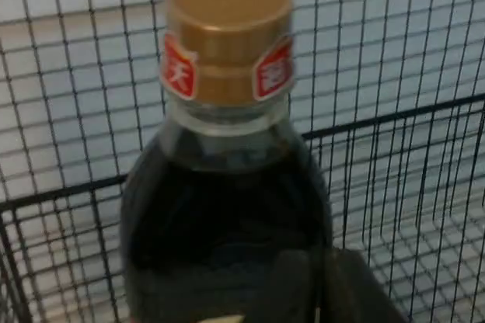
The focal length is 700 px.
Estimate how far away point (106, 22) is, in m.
0.357
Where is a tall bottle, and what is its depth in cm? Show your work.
Pixel: (224, 196)
Endpoints: (124, 192), (318, 170)
Size in pixels = sqrt((318 - 124)^2 + (192 - 170)^2) = 195 px
Real size ≈ 6.1 cm
Depth = focal length * real size / size in pixels = 700 * 6.1 / 195 = 21.9 cm
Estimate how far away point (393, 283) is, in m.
0.467
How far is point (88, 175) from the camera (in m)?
0.388
